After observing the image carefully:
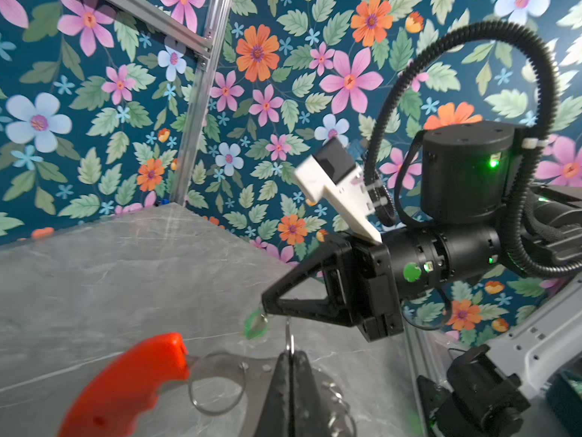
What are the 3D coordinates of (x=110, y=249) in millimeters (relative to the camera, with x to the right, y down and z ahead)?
(-342, 56, 483)

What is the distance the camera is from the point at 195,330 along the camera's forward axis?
402 millimetres

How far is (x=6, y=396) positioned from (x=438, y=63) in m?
0.831

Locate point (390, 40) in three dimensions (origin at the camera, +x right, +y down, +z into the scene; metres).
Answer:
(0.223, -0.369, 0.564)

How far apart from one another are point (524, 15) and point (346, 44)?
1.122 feet

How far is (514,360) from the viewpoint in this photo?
0.334 meters

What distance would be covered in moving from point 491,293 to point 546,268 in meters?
0.552

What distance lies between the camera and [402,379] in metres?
0.478

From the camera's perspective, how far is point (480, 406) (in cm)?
33.3

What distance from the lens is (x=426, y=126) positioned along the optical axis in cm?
58.3

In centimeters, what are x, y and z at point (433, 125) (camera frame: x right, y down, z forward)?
(32.8, -20.0, 57.9)

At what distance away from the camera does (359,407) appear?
39.3 cm

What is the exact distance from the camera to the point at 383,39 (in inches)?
22.32

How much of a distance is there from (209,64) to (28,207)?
49.0cm

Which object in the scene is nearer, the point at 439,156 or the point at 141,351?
the point at 141,351

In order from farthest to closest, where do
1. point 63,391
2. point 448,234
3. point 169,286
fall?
point 169,286, point 63,391, point 448,234

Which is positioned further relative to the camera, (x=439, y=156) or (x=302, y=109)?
(x=302, y=109)

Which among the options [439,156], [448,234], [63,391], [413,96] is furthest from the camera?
[413,96]

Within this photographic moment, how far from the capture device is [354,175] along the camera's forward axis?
0.668 feet

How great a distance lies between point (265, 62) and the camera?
2.132 ft

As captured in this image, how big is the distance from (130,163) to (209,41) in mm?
343

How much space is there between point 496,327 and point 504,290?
0.101 metres

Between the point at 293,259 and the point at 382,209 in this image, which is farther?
the point at 293,259
